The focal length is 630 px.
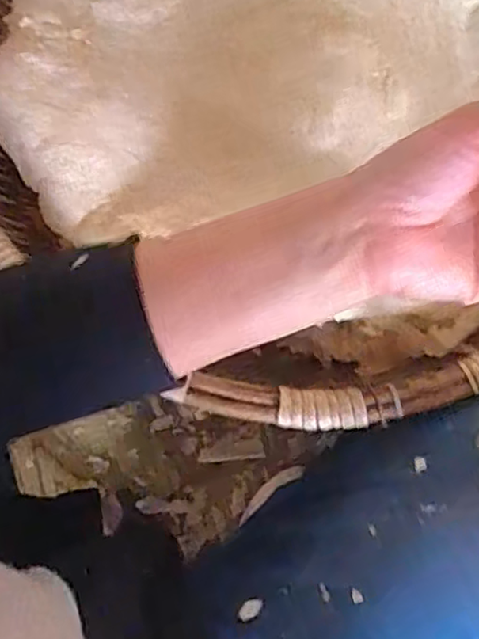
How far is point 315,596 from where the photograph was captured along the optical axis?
0.435 metres

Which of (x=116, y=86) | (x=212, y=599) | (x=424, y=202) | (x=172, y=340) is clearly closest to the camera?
(x=424, y=202)

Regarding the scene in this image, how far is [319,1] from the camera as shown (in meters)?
0.646

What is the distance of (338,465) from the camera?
0.503 m

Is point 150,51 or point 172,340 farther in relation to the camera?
point 150,51

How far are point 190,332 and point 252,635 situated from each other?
241 mm

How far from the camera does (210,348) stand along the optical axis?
0.986 feet

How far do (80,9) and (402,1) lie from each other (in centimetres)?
33.9

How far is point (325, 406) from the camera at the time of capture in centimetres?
46.8

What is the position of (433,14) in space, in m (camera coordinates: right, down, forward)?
(0.206, -0.323, 0.615)

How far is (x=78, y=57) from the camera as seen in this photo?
57.8 centimetres

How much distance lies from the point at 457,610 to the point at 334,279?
27.0 centimetres

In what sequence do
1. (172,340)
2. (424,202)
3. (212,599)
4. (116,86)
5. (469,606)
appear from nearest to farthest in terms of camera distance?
(424,202) < (172,340) < (469,606) < (212,599) < (116,86)

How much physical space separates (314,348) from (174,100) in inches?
10.84

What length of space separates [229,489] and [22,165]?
53.3cm

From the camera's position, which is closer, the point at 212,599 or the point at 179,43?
the point at 212,599

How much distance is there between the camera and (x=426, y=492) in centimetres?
44.1

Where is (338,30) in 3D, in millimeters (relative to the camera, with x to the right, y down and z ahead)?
(105, -307, 623)

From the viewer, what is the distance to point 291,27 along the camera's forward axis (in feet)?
2.068

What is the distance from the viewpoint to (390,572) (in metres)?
0.425

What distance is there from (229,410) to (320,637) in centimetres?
15.1

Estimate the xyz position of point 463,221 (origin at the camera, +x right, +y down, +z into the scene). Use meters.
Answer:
(0.103, -0.046, 0.280)

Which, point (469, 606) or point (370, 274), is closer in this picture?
point (370, 274)
